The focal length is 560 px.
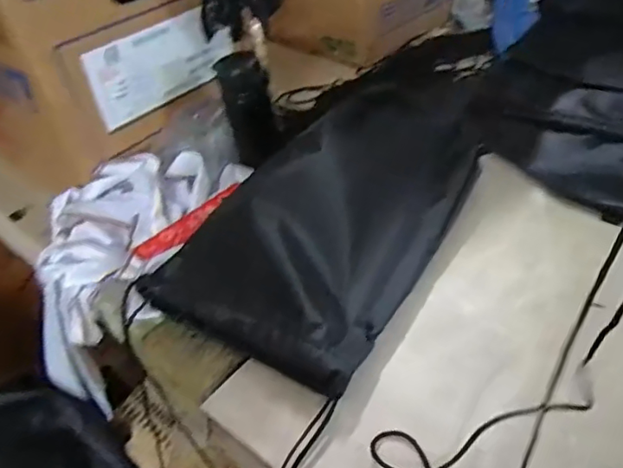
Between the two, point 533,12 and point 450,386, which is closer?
point 450,386

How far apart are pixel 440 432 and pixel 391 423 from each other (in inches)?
1.60

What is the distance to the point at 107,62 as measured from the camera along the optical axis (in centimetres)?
66.9

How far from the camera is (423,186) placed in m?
0.652

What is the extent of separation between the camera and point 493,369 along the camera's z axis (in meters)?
0.497

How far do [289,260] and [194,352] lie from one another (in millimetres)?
128

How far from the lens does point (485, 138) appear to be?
69.9cm

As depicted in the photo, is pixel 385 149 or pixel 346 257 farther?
pixel 385 149

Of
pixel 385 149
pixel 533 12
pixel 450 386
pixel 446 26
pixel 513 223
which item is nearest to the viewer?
pixel 450 386

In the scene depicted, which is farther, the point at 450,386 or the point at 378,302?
the point at 378,302

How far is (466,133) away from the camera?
0.708 metres

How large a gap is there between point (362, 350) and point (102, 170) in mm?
374

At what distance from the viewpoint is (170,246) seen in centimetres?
68.1

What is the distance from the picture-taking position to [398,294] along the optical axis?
1.844 ft

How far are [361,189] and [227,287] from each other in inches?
7.23

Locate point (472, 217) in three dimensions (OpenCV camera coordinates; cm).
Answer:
(18.7, -1.9, 62.8)

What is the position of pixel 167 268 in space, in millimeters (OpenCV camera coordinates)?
(-153, 34, 634)

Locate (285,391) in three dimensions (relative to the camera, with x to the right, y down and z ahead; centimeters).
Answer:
(-2.1, 14.1, 53.1)

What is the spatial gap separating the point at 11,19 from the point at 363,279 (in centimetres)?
44.4

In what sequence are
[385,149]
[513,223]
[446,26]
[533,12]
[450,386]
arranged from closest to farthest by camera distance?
[450,386]
[513,223]
[385,149]
[533,12]
[446,26]

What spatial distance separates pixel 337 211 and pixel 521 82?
1.323ft

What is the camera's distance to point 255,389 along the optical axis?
53.1 centimetres

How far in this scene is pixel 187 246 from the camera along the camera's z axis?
25.55 inches
